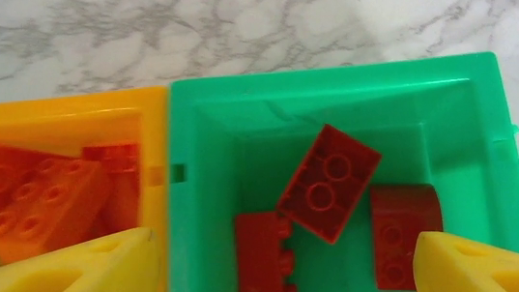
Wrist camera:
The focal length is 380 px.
1. When the red lego @ (320,197) is spotted before the small red studded plastic brick @ (404,211) during a straight side-to-side glance across the photo, toward which side, right or left, is the glance moving?
right
2. Which of the small red studded plastic brick @ (404,211) or the red lego @ (320,197) would a right-to-left scan of the image pass over second?
the red lego
3. If you read the photo like a line of English text, does the green rectangular plastic bin @ (434,114) come after or before the middle?
after
